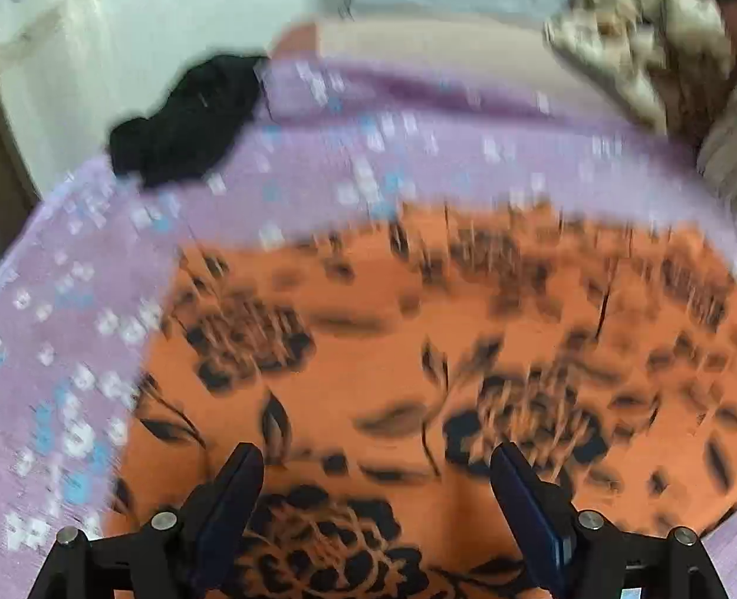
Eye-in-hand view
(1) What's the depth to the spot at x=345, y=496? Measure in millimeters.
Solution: 123 mm
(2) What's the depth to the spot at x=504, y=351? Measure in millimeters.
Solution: 165 mm
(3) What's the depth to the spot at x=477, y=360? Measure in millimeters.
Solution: 162 mm
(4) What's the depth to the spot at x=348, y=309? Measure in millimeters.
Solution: 194 mm
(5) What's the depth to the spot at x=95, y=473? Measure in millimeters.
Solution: 144 mm
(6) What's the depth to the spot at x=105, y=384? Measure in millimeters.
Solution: 191 mm
